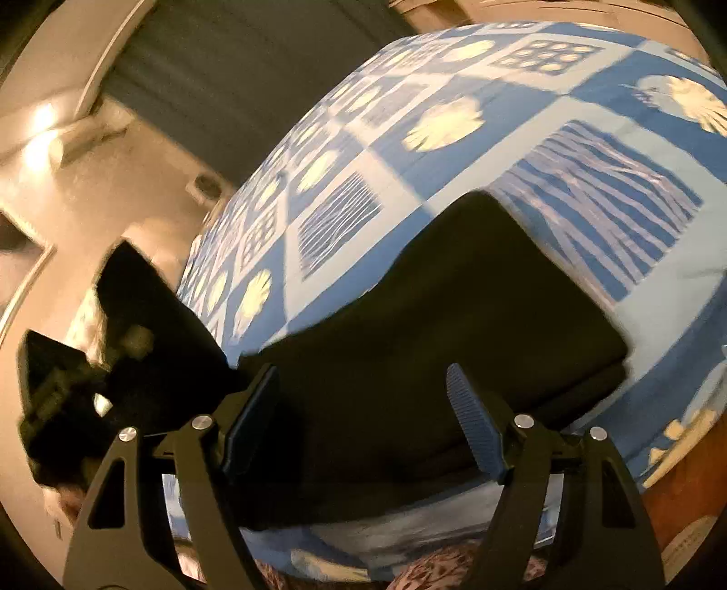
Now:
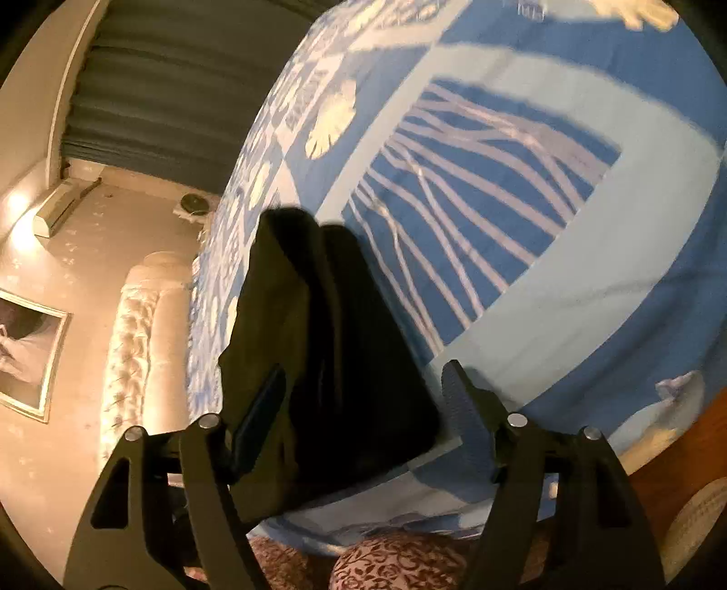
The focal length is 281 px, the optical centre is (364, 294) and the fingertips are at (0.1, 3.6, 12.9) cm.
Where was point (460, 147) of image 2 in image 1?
[604, 172]
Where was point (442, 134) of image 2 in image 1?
[587, 160]
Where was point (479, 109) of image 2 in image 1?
[616, 152]
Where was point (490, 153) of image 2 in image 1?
[628, 181]
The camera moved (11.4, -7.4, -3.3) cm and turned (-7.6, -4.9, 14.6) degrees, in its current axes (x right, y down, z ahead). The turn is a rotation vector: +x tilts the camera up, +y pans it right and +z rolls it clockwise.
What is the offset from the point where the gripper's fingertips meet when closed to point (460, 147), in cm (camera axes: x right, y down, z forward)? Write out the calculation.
Match in image 1: (604, 172)
Lens distortion: too large to triangulate
Estimated depth ~ 14.5 cm
Right of the camera ~ 5.8 cm
Down from the camera ~ -8.8 cm
Offset = (right, down, depth) - fingertips = (5.8, -8.8, 14.5) - (0.1, 3.6, 12.9) = (5.7, -12.4, 1.6) cm
Between the fingers? no
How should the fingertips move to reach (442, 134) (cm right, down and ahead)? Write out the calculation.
Match in image 1: (587, 160)
Lens distortion: too large to triangulate
Estimated depth ~ 15.8 cm
Right of the camera ~ 5.1 cm
Down from the camera ~ -10.5 cm
Offset = (right, down, depth) - fingertips = (5.1, -10.5, 15.8) - (0.1, 3.6, 12.9) = (5.0, -14.1, 2.9) cm
Between the fingers? no
